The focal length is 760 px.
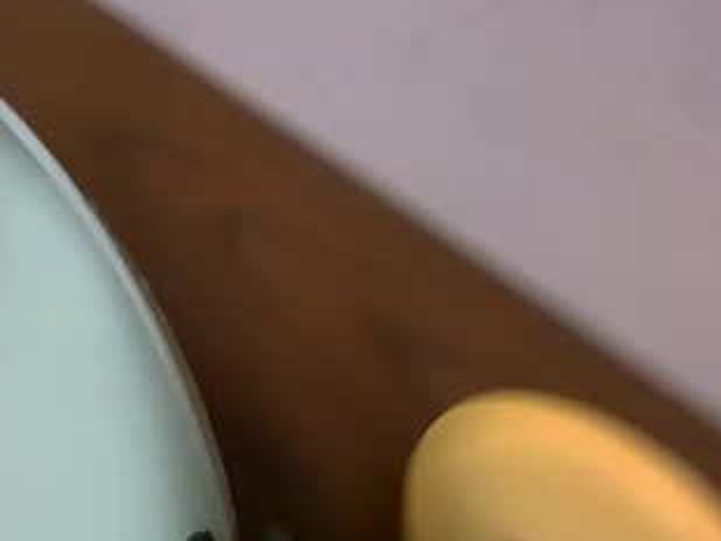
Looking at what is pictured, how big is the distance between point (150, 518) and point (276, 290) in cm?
28.7

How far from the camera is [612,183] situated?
39.0cm

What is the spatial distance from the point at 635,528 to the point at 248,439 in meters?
0.17

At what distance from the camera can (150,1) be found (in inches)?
17.91

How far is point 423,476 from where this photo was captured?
323 millimetres

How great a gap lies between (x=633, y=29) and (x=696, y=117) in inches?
1.84

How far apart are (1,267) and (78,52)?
381mm

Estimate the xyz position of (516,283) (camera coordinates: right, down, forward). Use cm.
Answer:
(8.5, 0.8, 45.2)

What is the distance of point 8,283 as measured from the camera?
0.321 ft

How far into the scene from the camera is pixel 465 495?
327mm

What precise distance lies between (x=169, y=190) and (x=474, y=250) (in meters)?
0.18

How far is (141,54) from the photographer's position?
1.495 feet

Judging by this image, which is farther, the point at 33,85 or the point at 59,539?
the point at 33,85

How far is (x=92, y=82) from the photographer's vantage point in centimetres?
42.5

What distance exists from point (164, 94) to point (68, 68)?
0.188 ft

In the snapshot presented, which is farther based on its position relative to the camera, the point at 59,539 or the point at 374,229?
the point at 374,229

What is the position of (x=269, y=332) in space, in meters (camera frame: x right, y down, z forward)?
(-0.045, 0.030, 0.366)

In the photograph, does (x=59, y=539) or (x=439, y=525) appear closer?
(x=59, y=539)

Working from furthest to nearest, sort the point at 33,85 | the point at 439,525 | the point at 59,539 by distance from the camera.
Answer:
the point at 33,85, the point at 439,525, the point at 59,539

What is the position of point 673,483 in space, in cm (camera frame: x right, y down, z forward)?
(13.2, 9.3, 35.0)

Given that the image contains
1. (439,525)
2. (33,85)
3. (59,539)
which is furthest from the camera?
(33,85)

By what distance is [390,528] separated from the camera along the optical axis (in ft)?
1.07

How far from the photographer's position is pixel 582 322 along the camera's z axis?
17.55 inches
